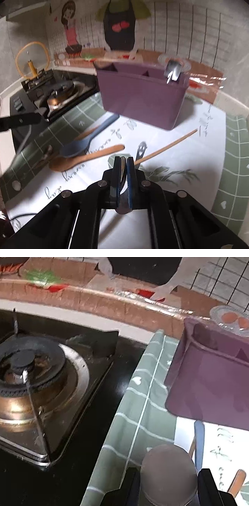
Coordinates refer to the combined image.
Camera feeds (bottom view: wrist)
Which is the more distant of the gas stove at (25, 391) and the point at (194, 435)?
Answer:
The point at (194, 435)
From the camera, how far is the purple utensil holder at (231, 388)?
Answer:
About 237mm
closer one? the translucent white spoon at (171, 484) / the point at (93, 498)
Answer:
The translucent white spoon at (171, 484)
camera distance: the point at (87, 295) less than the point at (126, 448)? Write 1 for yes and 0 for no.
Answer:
0
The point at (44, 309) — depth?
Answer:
About 470mm
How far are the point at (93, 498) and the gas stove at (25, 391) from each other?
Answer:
About 134mm
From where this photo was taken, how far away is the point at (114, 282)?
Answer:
About 435mm
